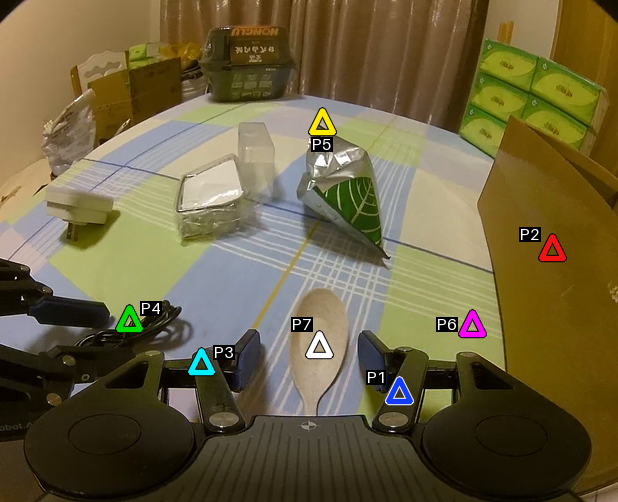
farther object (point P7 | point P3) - Point P7
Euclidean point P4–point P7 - 129mm
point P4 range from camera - 168mm
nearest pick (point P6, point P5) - Point P6
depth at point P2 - 135mm
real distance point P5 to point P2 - 429mm
